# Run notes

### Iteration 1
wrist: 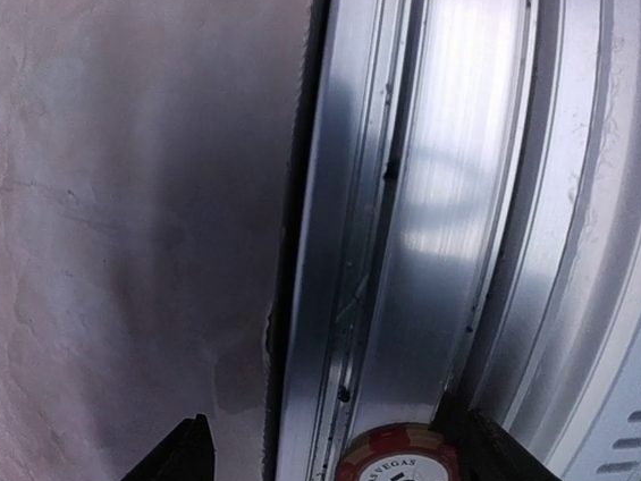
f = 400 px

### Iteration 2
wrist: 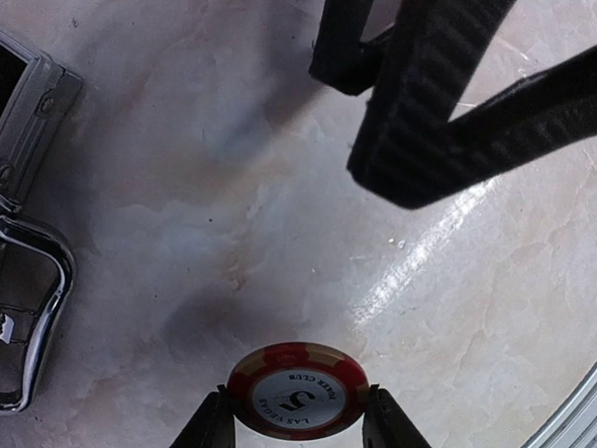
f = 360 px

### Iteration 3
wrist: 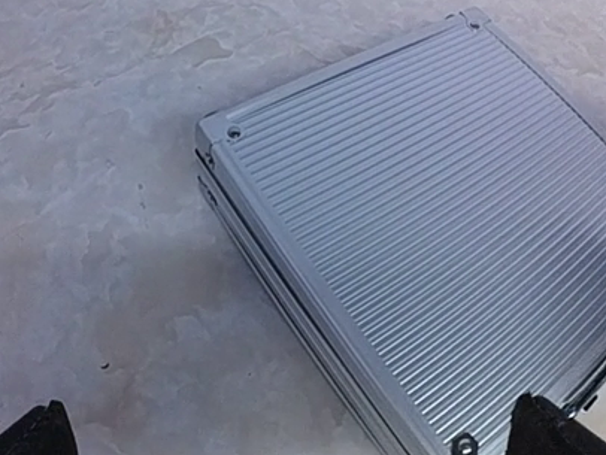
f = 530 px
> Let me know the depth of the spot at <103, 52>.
about 13.9 in
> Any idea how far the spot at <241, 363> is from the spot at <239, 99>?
about 6.9 in
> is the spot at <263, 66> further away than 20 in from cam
no
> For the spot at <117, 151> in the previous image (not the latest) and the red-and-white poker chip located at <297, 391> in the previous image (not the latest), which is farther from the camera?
the spot at <117, 151> in the previous image (not the latest)
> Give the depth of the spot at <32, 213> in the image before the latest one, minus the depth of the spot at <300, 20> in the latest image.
-10.5 in
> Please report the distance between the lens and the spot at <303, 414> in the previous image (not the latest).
about 3.6 in
